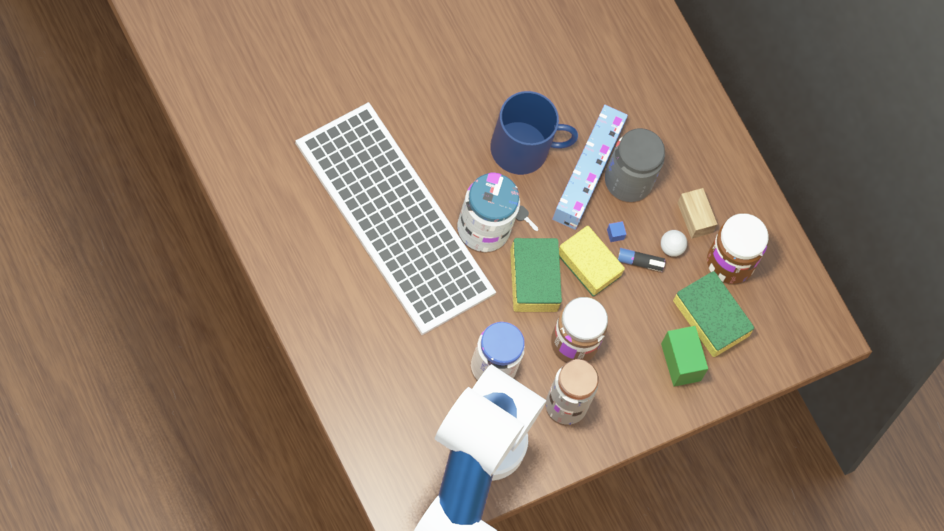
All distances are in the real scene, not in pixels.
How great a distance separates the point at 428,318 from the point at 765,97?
85.5cm

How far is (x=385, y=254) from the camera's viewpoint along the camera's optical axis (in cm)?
428.0

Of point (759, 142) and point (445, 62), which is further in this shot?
point (759, 142)

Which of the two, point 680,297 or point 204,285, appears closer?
point 680,297

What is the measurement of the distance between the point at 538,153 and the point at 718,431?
3.238 ft

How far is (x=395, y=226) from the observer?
429.8cm

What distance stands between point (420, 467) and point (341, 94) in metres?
0.60

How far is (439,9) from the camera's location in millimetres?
4464

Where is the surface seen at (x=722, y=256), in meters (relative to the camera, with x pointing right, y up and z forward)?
(0.372, 0.014, 4.281)

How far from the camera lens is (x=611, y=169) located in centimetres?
433.5

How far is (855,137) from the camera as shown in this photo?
4.53m

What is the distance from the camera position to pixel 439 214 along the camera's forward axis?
14.167 ft

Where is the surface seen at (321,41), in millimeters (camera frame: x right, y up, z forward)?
(-231, 343, 4418)

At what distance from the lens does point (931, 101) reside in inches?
166.72

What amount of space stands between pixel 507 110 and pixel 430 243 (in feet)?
0.78

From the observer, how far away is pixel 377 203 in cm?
430.9
